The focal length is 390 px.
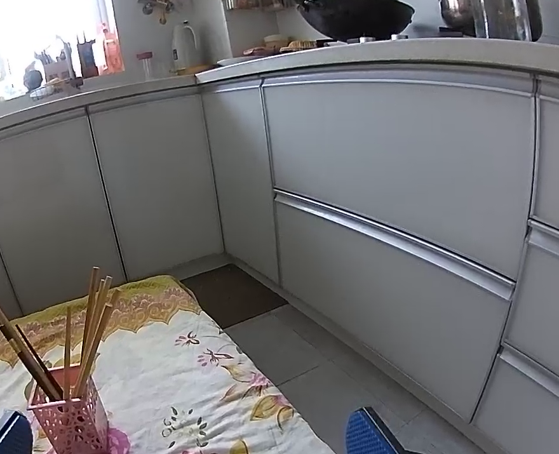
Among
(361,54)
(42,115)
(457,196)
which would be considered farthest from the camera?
(42,115)

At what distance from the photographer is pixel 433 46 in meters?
0.571

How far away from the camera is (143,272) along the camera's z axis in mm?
1383

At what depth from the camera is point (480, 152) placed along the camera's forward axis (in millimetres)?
583

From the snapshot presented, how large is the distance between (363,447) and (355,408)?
0.865 meters

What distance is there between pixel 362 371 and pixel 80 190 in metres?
1.035

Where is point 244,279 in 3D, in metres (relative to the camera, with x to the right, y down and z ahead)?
(-0.137, 0.202, 1.510)

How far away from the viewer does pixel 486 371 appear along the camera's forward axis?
0.641 metres

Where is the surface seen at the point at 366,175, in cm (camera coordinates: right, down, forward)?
(18.9, -11.4, 82.5)

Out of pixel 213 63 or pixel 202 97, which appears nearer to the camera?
pixel 202 97

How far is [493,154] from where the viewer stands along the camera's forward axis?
56.3 centimetres

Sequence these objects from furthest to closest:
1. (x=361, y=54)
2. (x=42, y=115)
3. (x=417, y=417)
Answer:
(x=42, y=115) → (x=417, y=417) → (x=361, y=54)

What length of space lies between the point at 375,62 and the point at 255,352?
826 millimetres

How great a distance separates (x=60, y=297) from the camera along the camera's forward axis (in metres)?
1.207

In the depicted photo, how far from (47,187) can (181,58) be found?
0.934 metres

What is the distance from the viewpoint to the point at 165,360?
1.912ft

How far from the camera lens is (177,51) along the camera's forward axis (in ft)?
5.545

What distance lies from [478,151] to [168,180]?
3.458 feet

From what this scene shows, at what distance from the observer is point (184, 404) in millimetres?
490

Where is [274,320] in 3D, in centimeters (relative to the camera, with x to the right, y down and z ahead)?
(-1.2, 29.8, 124.1)

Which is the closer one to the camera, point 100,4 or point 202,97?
point 202,97

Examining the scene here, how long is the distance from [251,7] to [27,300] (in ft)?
4.950

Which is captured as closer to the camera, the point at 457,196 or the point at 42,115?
the point at 457,196
